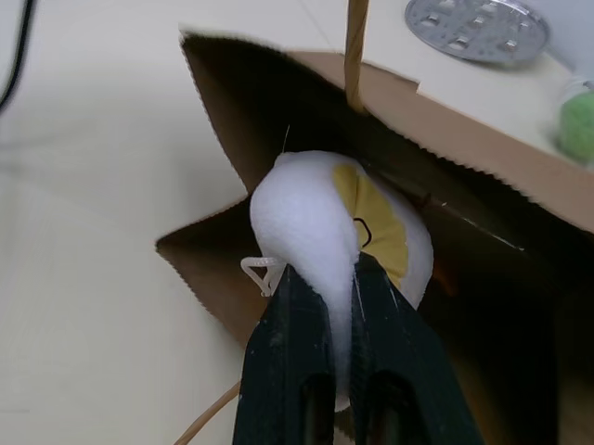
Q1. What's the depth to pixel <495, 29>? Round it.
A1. 0.44 m

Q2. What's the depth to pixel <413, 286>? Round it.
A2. 0.12 m

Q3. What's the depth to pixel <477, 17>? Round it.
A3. 0.45 m

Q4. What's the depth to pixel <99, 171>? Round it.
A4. 0.24 m

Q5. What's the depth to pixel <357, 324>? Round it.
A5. 0.07 m

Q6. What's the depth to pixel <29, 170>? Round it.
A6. 0.23 m

